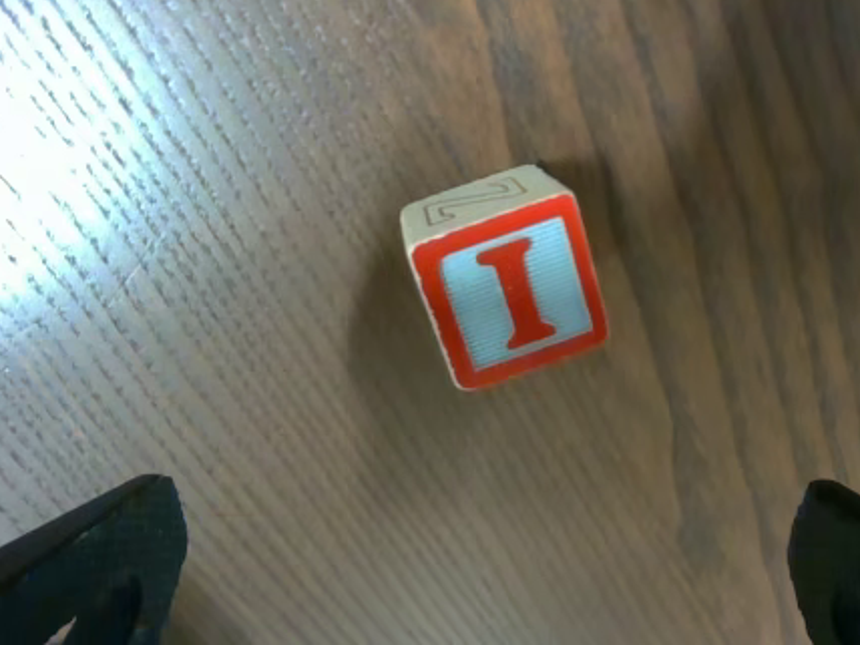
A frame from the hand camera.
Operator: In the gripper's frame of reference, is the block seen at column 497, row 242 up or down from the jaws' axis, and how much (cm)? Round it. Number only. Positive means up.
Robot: 3
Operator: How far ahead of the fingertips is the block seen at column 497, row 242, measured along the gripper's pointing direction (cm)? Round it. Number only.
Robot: 3
